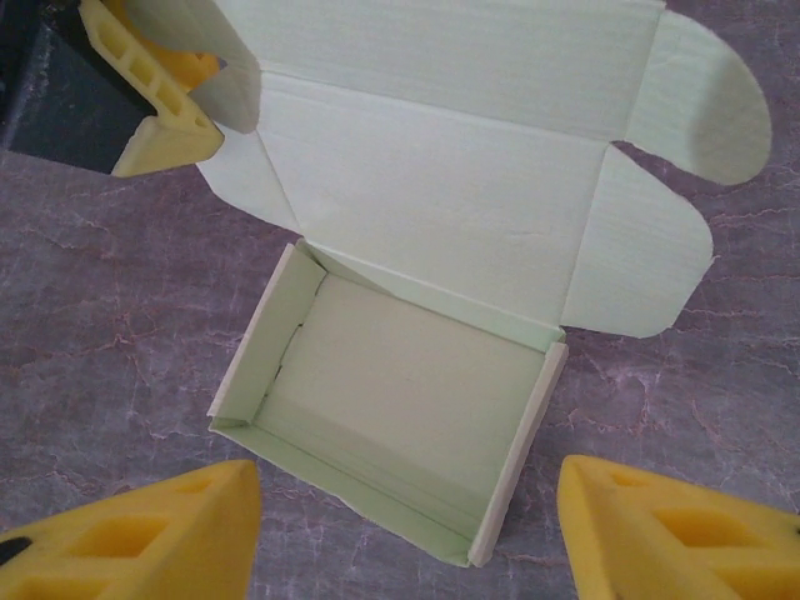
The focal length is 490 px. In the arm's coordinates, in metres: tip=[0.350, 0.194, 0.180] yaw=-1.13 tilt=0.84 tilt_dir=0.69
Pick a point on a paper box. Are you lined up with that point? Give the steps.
Paper box: at (431, 138)
Spot straight below the gripper: (493, 475)
Offset right in the image ≈ 0.001 m
Offset up in the image ≈ 0.102 m
Image right, in the arm's axes = (cos(yaw), sin(yaw)) = (cos(-1.13), sin(-1.13)) = (0.427, -0.904)
Image up, in the arm's axes = (-sin(yaw), cos(yaw)) = (0.904, 0.427)
Move = offset right * image right + offset up * image up = 0.001 * (0.427, -0.904) + 0.102 * (0.904, 0.427) = (0.093, 0.043) m
Goal = tip + move = (0.350, 0.194) + (0.093, 0.043) = (0.443, 0.237) m
Distance to move = sqrt(0.093^2 + 0.043^2) = 0.102 m
Lined up (within 0.02 m)? 0.102 >= 0.02, so no
